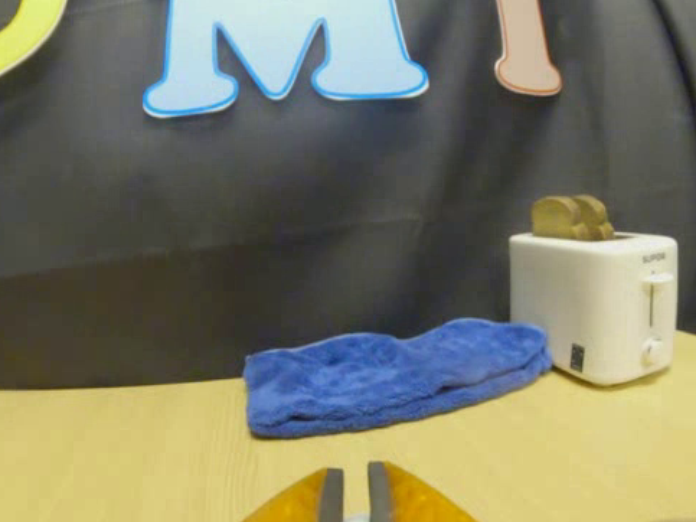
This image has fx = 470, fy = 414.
[INFO] distance from camera to the spot at pixel <440, 52> (inches): 25.6
[INFO] distance from camera to the spot at pixel <25, 326> (inches): 21.2
[INFO] distance from camera to the spot at pixel <228, 56> (inches): 22.6
[INFO] distance from camera to the spot at pixel <176, 241> (inches): 22.7
[INFO] distance from camera to the spot at pixel <154, 82> (inches): 21.8
[INFO] distance from camera to the spot at pixel <659, 81> (inches): 28.9
[INFO] the spot at pixel <303, 361> camera depth (inches): 22.6
